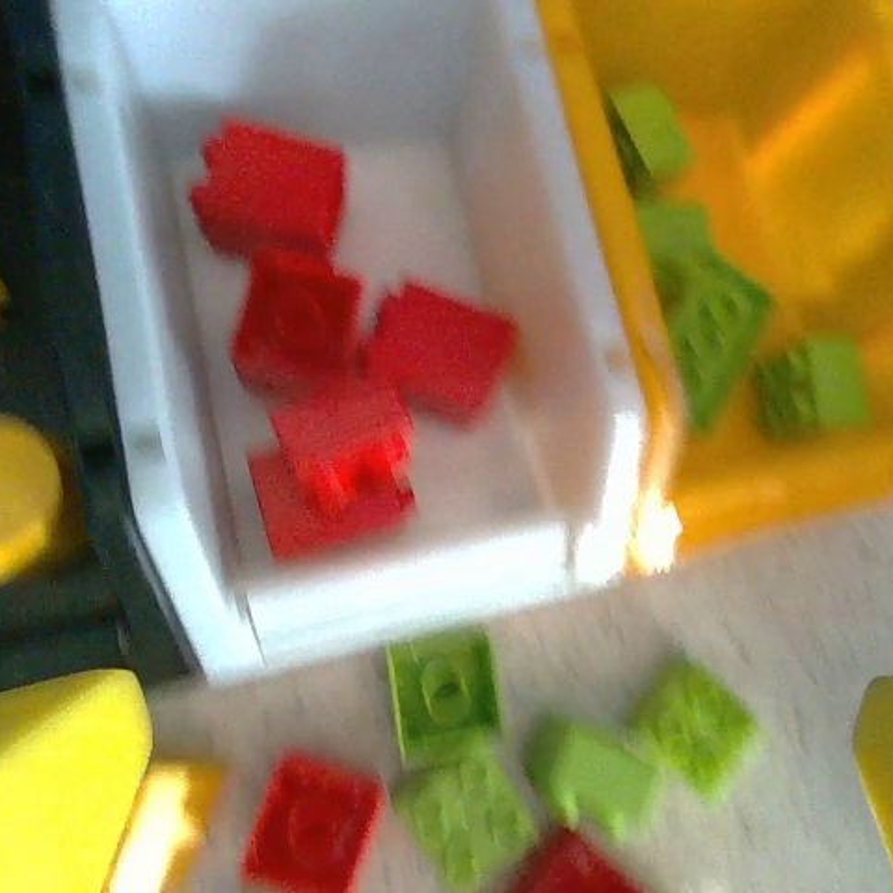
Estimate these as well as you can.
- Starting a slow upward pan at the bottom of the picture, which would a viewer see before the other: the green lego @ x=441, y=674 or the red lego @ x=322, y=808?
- The red lego.
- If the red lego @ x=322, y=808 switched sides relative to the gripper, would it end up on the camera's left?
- No.
